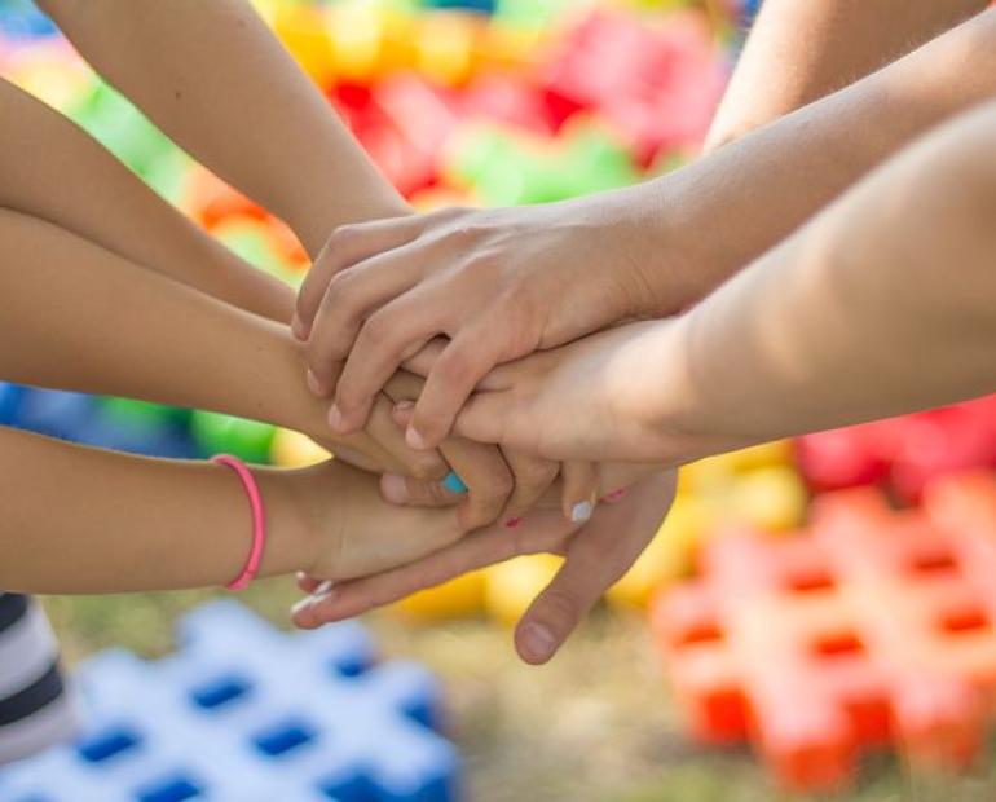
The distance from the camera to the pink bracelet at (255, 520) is 1.119m.
